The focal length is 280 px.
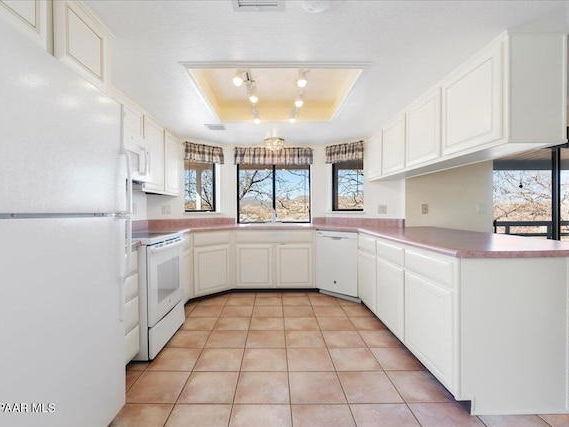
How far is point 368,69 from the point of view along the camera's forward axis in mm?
1988

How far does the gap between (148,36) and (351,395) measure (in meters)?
2.46

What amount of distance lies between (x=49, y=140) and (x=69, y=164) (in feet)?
0.39

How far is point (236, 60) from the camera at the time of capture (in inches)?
73.0

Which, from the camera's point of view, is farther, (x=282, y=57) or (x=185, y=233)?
(x=185, y=233)

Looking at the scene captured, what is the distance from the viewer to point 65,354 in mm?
1077

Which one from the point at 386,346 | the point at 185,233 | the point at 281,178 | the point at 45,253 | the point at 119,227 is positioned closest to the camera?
the point at 45,253

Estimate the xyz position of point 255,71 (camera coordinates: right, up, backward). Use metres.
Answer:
(-0.25, 1.21, -2.36)

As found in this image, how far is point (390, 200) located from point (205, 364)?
2851mm

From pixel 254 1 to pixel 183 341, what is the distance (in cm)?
251

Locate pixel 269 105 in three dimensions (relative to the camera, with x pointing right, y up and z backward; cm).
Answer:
(-17, 120, -308)

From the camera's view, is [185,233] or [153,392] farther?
[185,233]

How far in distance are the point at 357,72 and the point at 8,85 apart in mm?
1991

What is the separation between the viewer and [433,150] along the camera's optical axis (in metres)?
2.29

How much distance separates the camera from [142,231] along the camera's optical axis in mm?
3111

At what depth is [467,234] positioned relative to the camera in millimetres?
2559

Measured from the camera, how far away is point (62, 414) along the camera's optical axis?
106cm

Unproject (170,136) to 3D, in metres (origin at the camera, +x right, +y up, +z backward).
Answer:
(-1.41, 0.95, -3.38)

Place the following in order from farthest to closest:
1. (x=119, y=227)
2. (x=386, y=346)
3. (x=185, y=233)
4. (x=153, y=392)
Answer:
(x=185, y=233) → (x=386, y=346) → (x=153, y=392) → (x=119, y=227)

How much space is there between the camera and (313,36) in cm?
163

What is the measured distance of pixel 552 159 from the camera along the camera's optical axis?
352 centimetres

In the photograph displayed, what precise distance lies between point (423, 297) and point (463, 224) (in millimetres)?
1917

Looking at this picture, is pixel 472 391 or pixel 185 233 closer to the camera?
pixel 472 391
